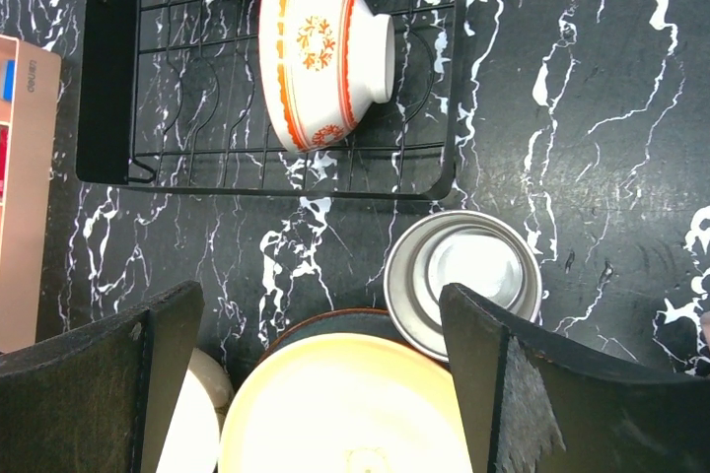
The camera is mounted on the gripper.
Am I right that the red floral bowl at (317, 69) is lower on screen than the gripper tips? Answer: No.
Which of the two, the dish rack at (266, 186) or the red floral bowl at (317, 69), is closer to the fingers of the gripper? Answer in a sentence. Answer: Of the dish rack and the red floral bowl, the one the claw is nearest to is the red floral bowl.
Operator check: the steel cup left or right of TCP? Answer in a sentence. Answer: Horizontally, the steel cup is offset from the gripper to the right.
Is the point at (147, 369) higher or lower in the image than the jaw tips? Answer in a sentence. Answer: In the image, the point at (147, 369) appears lower than the jaw tips.
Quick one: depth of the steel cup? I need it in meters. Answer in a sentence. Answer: The steel cup sits 0.239 meters from the camera.
